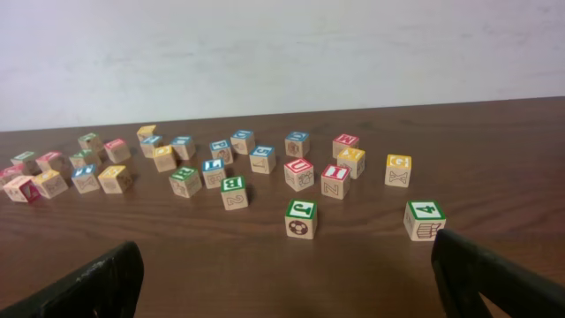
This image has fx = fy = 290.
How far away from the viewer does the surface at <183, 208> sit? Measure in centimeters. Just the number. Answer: 38.3
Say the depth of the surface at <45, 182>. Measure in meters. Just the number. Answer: 0.422
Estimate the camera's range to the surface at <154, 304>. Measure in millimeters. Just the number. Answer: 267
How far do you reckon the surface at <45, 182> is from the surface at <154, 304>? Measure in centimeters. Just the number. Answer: 29.6
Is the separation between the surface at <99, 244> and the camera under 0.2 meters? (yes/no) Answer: No.
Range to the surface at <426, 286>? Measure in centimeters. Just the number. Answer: 25.5
